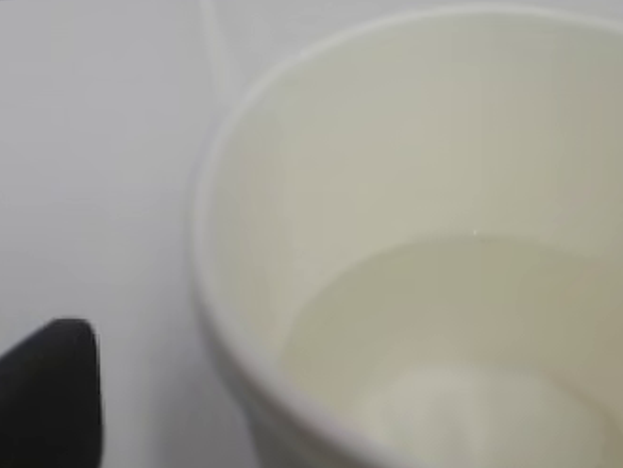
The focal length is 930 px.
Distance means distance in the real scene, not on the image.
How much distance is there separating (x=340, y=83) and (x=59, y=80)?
0.497 ft

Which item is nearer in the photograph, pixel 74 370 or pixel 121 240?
pixel 74 370

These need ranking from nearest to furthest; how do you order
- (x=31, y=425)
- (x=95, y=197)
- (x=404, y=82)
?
(x=31, y=425)
(x=404, y=82)
(x=95, y=197)

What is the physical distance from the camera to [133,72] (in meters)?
0.26

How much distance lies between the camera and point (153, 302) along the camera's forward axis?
0.20 meters

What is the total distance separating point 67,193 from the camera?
0.729 ft

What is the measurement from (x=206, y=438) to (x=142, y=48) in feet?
0.44

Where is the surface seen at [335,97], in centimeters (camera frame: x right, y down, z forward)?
(0.3, -1.8, 12.5)

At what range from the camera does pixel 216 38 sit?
10.69 inches

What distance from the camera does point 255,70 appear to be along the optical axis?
0.26 metres

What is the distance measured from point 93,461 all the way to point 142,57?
0.19 meters

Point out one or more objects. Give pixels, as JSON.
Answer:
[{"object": "cup", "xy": [546, 268]}, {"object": "little clear water", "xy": [471, 361]}]

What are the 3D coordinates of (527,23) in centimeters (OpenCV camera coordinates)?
(2.9, -2.8, 12.1)

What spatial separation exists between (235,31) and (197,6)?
20 millimetres

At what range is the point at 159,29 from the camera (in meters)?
0.28

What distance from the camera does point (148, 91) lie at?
0.827ft

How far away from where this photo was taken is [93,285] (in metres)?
0.20

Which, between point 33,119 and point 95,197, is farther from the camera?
point 33,119
